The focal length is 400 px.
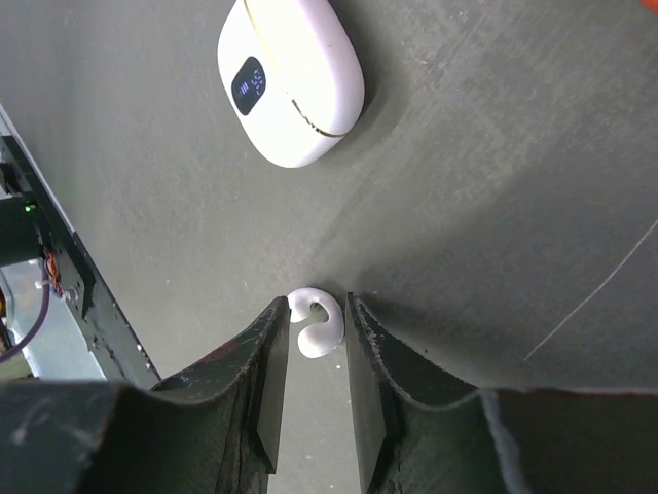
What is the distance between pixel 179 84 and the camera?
0.187 meters

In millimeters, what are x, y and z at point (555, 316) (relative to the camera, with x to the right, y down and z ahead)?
(59, 17, 104)

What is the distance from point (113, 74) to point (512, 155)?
226 mm

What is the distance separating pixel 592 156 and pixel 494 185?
0.075ft

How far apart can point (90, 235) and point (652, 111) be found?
0.366 metres

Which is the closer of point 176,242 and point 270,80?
point 270,80

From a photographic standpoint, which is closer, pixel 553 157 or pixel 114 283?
pixel 553 157

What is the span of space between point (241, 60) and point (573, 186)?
0.322 ft

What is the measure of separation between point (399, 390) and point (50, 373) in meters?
0.751

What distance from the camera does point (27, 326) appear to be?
0.665m

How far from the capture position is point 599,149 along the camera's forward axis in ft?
0.288

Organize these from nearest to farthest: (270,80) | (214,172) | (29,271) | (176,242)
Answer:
(270,80)
(214,172)
(176,242)
(29,271)

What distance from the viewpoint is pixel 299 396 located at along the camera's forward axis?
19.4 centimetres

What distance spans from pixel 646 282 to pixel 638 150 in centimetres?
2.9

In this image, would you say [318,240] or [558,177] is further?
[318,240]

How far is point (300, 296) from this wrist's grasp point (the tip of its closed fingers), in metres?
0.013

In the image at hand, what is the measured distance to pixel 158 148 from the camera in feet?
0.713

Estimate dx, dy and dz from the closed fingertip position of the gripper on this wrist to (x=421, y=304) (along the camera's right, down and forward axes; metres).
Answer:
(0.034, -0.003, -0.018)

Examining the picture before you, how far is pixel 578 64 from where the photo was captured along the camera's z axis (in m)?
0.086

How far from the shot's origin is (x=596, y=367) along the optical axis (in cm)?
10.1

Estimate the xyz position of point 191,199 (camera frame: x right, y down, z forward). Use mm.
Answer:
(-71, -27, 209)

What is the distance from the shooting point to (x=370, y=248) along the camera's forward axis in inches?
5.46

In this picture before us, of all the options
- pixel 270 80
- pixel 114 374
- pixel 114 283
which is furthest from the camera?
pixel 114 374

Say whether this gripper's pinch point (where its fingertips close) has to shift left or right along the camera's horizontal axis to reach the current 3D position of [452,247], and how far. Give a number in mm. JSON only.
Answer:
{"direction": "right", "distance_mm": 40}

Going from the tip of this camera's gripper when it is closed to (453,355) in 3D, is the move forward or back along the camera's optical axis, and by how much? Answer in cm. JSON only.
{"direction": "back", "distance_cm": 2.1}

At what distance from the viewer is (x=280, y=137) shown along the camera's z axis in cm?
12.3

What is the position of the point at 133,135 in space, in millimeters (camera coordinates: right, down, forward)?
(-114, -67, 233)
